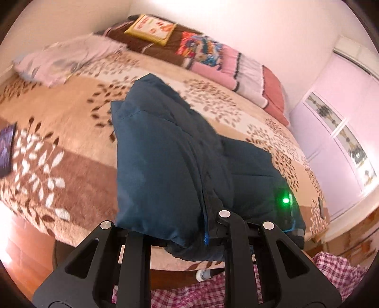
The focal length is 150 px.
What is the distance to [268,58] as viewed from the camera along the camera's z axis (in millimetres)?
1312

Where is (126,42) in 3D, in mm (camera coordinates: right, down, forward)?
(-433, -783, 753)

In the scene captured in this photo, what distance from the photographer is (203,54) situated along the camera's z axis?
3.095ft

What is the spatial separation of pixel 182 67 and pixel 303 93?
2.04m

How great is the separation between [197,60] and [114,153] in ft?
3.21

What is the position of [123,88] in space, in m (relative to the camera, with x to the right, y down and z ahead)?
(-0.229, -0.227, 0.450)

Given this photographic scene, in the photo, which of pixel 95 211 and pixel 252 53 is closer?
pixel 95 211

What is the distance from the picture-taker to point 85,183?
218 millimetres

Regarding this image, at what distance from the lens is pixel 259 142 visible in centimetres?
62.5

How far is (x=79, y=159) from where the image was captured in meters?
0.24

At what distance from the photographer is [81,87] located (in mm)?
361

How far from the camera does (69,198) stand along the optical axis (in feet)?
0.61

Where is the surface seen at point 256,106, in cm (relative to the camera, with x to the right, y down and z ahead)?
(58.6, -38.3, 108.4)

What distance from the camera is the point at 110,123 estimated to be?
33.0 centimetres

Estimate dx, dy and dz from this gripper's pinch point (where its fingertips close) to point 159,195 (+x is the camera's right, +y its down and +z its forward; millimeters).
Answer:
(-14, -12, -57)

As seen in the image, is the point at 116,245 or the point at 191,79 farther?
the point at 191,79

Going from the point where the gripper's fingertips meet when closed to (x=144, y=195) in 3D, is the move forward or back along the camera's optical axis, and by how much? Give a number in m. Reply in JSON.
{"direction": "back", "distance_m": 0.061}

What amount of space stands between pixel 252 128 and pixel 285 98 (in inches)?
52.56

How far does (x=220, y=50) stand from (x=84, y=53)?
1.05 metres

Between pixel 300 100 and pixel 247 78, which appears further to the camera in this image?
pixel 300 100

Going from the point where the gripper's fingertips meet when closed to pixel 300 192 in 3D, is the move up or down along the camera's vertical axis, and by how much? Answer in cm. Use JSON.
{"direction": "down", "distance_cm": 16.6}

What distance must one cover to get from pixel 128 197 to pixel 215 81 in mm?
1084

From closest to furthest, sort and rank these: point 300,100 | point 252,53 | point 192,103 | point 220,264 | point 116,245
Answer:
point 116,245 → point 220,264 → point 192,103 → point 252,53 → point 300,100

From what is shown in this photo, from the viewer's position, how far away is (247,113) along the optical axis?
825 mm

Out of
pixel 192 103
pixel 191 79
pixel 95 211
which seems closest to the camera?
pixel 95 211

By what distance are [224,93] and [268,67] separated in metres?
1.16

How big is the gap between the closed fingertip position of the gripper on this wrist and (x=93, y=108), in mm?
368
